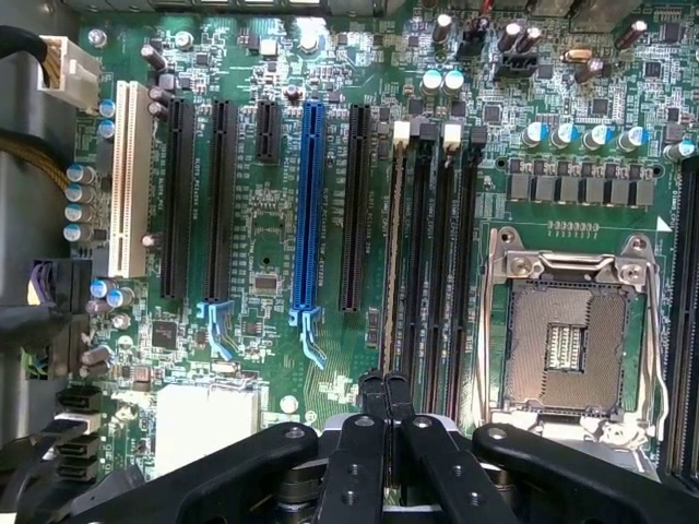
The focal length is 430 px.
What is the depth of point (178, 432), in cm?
19.6
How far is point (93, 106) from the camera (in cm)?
19.8
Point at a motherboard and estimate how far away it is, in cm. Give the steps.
Pixel: (428, 190)
Edge pixels: (67, 239), (676, 239)
Size in the image = 676 − 67 = 609 px
True size ≈ 27.2 cm
Depth = focal length × true size / size in the image = 430 × 27.2 / 609 = 19.2 cm
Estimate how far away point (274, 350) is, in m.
0.20
